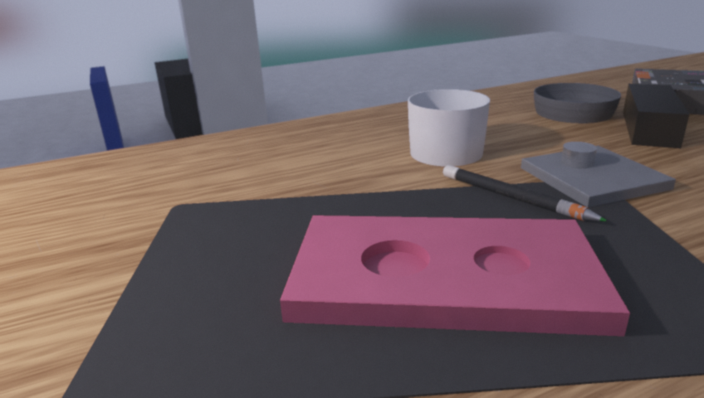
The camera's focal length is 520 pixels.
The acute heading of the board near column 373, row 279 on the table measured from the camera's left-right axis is 6°.
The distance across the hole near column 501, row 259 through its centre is 2.9 cm.
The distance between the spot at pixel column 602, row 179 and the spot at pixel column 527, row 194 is 6.3 cm.
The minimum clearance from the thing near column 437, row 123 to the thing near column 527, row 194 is 2.0 cm.
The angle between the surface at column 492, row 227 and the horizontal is 0°.
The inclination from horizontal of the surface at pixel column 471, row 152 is 86°.
